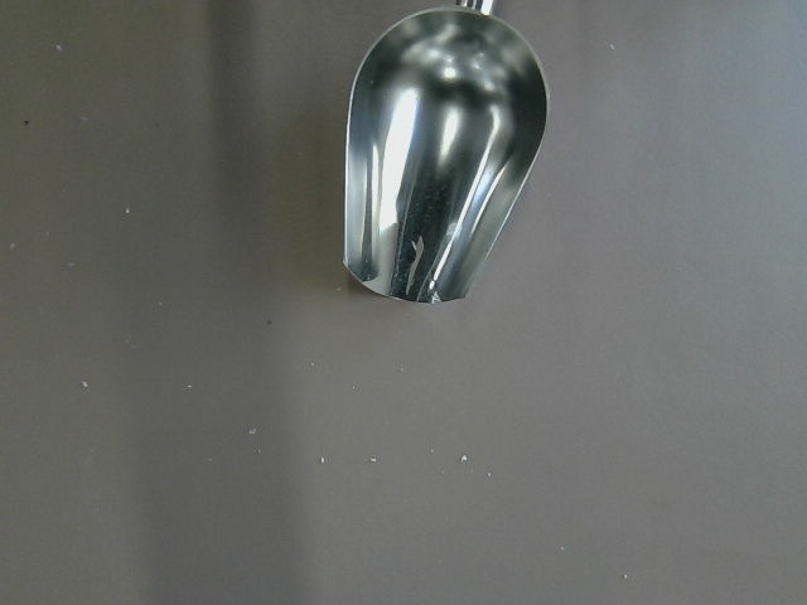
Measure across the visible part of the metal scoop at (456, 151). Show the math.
Physical size ≈ 9.7 cm
Endpoints: (346, 147), (538, 154)
Apparent size = √((538 − 346)² + (154 − 147)²) = 192 px
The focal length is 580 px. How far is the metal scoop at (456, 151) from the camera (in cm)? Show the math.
Depth = focal length × physical size ÷ apparent size = 580 × 9.7 ÷ 192 = 29.3 cm
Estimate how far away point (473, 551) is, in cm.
34.0
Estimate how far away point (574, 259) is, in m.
0.331
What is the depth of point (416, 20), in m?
0.277
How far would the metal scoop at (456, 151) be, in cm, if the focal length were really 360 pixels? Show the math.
Depth = focal length × physical size ÷ apparent size = 360 × 9.7 ÷ 192 = 18.2 cm
